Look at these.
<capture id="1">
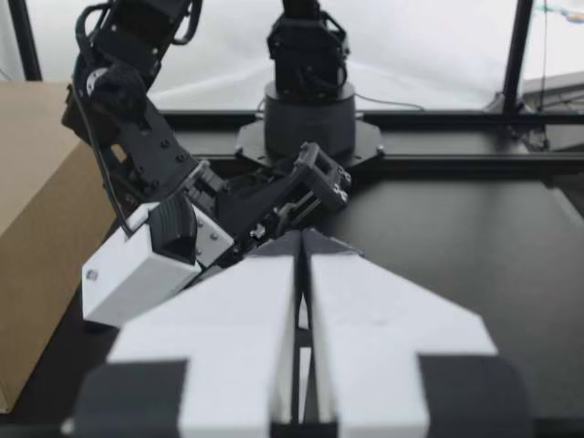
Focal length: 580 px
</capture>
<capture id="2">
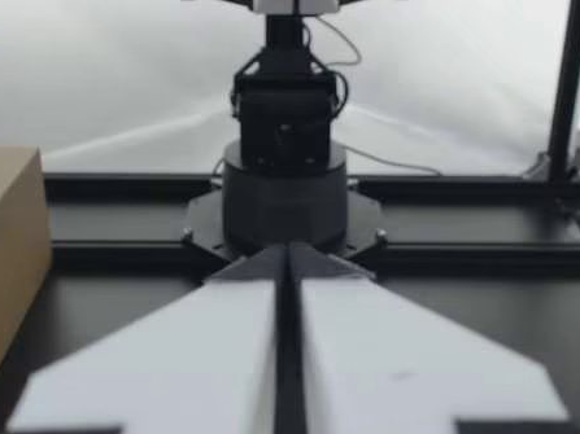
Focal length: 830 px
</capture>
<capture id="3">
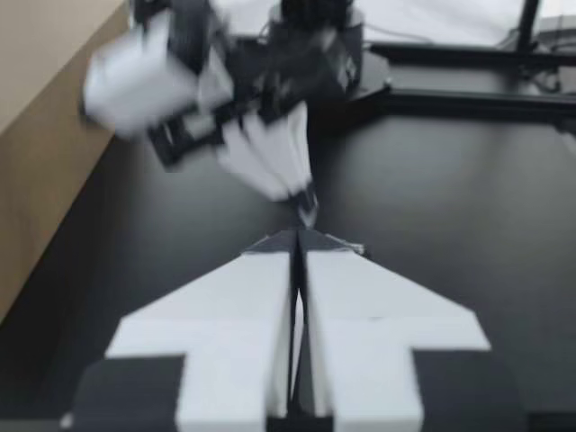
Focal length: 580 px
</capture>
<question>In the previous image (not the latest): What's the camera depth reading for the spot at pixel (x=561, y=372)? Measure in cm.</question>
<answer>64.9cm</answer>
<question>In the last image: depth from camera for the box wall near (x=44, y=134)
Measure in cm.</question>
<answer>47.3cm</answer>
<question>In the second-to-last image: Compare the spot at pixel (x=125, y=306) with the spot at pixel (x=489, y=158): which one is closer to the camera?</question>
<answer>the spot at pixel (x=125, y=306)</answer>
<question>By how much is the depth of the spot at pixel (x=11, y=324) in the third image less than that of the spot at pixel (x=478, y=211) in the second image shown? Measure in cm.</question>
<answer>46.9cm</answer>
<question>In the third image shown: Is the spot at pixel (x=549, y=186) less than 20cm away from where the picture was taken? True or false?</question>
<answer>false</answer>
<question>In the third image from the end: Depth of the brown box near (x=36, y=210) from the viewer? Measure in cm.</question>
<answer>47.4cm</answer>
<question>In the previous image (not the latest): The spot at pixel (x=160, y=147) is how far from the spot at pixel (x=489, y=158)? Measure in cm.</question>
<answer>41.2cm</answer>
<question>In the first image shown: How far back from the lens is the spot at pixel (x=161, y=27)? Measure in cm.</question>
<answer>35.5cm</answer>
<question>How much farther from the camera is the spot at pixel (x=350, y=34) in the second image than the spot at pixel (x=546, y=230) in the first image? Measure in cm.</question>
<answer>36.1cm</answer>
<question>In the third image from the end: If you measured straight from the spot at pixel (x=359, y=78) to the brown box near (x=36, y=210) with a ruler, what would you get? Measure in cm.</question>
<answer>69.3cm</answer>
